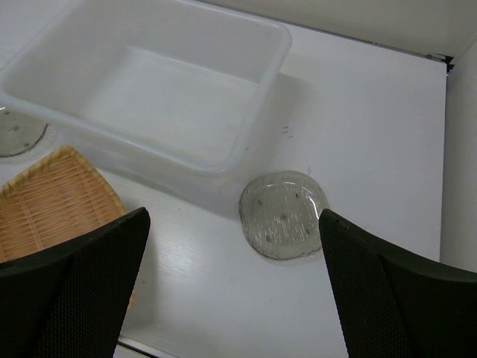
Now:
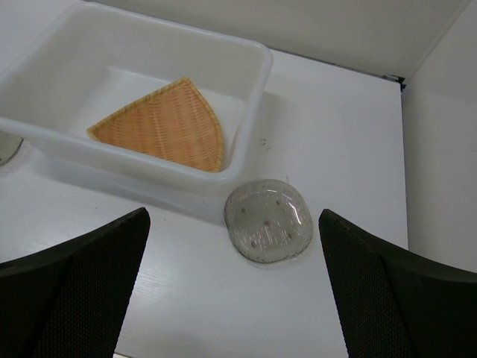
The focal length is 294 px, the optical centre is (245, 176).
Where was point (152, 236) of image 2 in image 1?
[165, 227]
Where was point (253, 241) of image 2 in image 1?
[268, 235]
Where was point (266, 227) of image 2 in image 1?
[283, 222]
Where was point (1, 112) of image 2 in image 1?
[25, 98]
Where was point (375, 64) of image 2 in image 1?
[418, 42]
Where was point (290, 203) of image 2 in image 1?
[309, 197]
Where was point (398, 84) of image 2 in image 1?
[444, 64]
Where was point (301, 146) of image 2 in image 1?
[326, 135]
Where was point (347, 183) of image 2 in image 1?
[375, 177]
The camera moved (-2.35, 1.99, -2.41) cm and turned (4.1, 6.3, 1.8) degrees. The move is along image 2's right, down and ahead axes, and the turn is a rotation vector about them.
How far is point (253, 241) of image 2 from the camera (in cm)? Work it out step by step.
Match in image 1: (268, 235)
Lens distortion: small
Without the rotation = (268, 235) rotated by (-4.1, -6.3, -1.8) degrees = (238, 257)
Parallax in y = 257 - 241 = 16 px
Pixels from centre = 257 - 176 = 81 px
Depth = (focal length * move down - pixels from centre * move ahead) / parallax = (294 * 1.99 - 81 * (-2.41)) / 16 = (585.06 - (-195.21)) / 16 = 780.27 / 16 = 48.8 cm
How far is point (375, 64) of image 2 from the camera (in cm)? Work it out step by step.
Match in image 1: (418, 42)
Lens distortion: small
Without the rotation = (418, 42) rotated by (-4.1, -6.3, -1.8) degrees = (369, 69)
Parallax in x = 369 - 375 = -6 px, too small to triangulate
Depth by eye ≈ 73.9 cm
